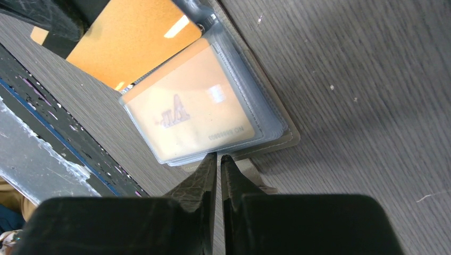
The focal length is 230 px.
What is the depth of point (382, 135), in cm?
10.8
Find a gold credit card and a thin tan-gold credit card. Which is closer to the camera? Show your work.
Gold credit card: pixel (182, 104), depth ≈ 12.9 cm
Thin tan-gold credit card: pixel (141, 30), depth ≈ 10.6 cm
Compare the depths: 10.6 < 12.9
Closer to the camera: thin tan-gold credit card
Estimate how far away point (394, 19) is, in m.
0.081
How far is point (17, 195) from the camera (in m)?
0.784
